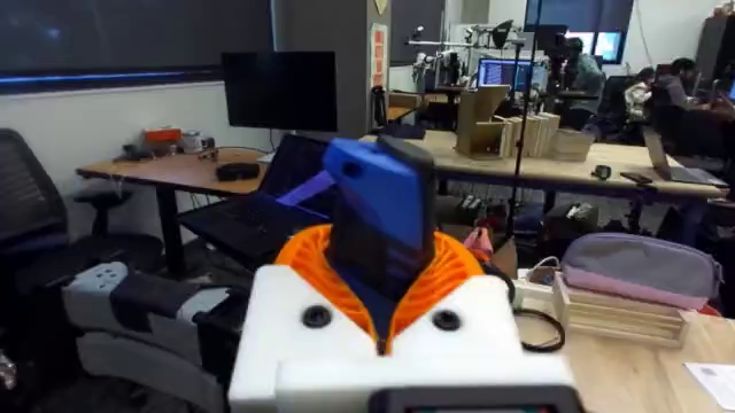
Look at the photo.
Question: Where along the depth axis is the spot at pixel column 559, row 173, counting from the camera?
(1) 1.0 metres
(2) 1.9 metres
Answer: (2) 1.9 metres

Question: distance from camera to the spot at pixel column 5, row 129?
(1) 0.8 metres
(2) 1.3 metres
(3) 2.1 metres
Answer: (2) 1.3 metres

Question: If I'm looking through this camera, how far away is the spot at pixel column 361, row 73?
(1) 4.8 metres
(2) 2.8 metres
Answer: (2) 2.8 metres

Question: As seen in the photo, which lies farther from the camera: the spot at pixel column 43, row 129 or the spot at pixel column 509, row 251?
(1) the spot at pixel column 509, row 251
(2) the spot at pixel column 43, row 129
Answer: (2) the spot at pixel column 43, row 129

